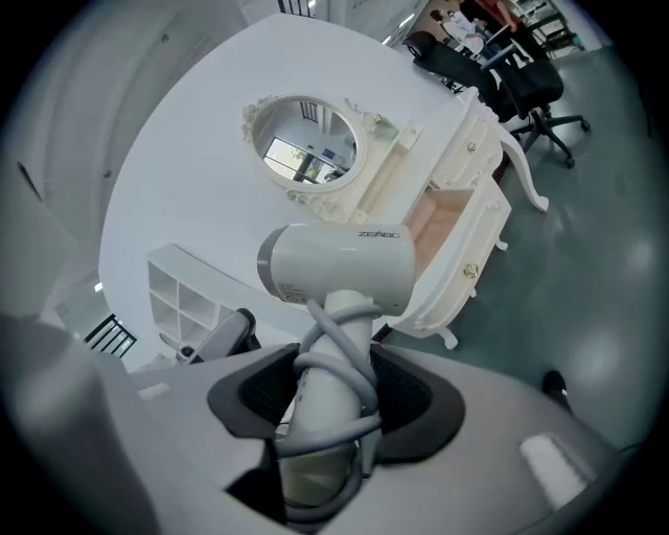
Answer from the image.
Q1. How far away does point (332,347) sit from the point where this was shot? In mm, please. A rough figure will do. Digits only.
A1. 88

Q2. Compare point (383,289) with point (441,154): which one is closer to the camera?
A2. point (383,289)

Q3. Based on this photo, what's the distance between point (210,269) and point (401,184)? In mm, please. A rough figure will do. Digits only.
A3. 1227

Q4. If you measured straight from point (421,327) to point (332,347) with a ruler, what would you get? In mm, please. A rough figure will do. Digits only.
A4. 309

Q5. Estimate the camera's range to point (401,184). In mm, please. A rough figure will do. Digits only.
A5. 544

